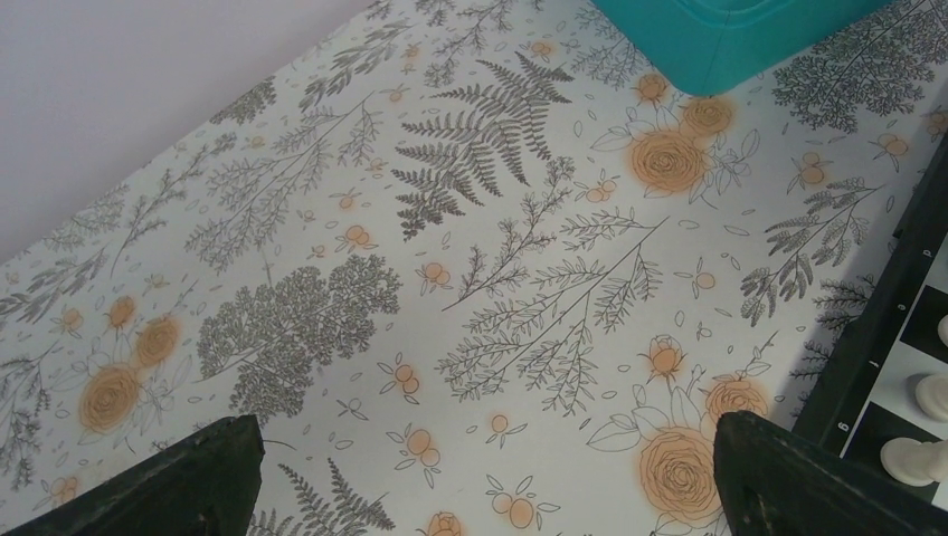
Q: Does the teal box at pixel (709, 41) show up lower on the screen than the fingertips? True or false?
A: false
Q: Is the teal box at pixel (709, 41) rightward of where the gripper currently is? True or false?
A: true
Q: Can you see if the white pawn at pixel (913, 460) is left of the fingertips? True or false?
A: false
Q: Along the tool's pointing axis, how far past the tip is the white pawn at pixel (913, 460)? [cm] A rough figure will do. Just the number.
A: 7
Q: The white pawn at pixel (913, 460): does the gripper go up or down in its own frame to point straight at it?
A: down
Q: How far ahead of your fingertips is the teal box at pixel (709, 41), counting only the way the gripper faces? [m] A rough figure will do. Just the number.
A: 0.22
